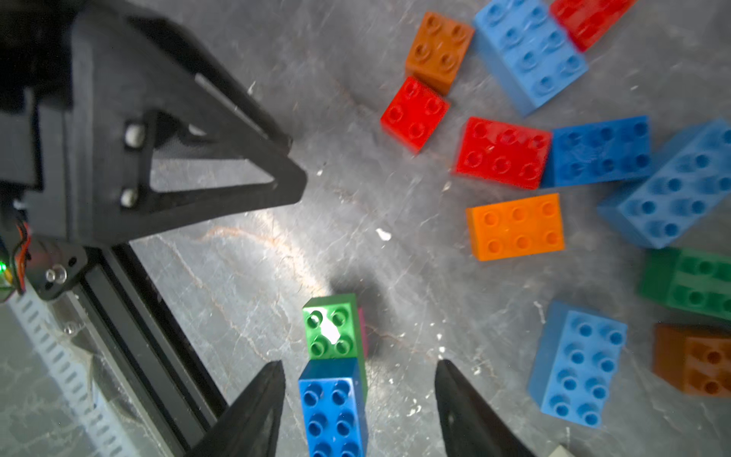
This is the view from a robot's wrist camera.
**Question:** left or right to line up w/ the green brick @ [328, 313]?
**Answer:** Left

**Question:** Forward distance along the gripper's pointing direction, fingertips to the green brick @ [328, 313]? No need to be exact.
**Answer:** 5 centimeters

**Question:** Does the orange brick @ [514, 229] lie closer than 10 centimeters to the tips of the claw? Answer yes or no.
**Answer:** No

